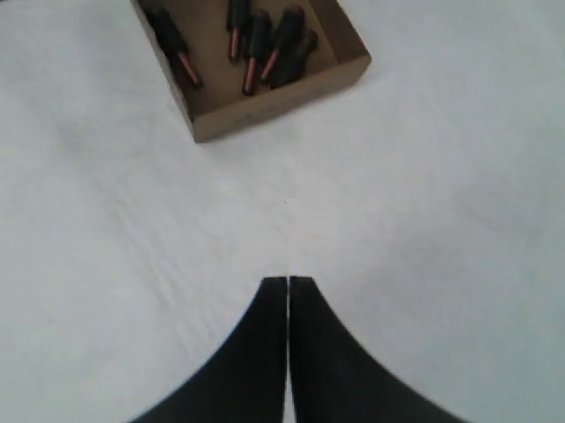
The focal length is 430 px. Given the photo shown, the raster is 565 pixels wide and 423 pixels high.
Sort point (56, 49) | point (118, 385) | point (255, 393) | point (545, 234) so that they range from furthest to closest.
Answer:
point (545, 234)
point (56, 49)
point (118, 385)
point (255, 393)

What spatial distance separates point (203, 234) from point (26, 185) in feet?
0.464

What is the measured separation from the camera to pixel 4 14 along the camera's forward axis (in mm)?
363

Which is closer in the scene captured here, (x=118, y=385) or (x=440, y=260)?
(x=118, y=385)

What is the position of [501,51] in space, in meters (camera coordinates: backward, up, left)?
(-0.428, 0.137, -0.212)

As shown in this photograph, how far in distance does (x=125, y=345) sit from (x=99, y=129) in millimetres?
173

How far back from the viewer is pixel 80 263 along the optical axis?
0.339 m

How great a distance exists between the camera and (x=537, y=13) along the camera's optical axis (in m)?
0.441

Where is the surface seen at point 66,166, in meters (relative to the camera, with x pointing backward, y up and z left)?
(-0.349, 0.020, 0.172)

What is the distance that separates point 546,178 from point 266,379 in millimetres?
425

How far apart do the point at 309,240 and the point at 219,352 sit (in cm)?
29.2

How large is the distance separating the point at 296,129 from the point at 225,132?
0.064 m

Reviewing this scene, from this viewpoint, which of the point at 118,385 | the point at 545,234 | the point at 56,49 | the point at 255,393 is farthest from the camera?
the point at 545,234

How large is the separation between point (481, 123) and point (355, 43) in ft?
0.487

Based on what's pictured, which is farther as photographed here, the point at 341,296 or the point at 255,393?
the point at 341,296

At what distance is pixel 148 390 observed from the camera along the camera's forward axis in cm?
33.2

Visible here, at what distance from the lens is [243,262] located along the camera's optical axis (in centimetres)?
35.8

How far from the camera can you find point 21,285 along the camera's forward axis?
0.330m

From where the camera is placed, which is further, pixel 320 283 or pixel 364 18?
pixel 364 18

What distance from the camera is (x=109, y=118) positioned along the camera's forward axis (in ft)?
1.184

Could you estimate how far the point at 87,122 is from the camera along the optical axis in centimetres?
35.8

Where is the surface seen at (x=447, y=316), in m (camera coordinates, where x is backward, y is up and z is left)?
(-0.376, -0.107, -0.140)

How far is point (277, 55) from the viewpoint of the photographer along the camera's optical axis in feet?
1.232
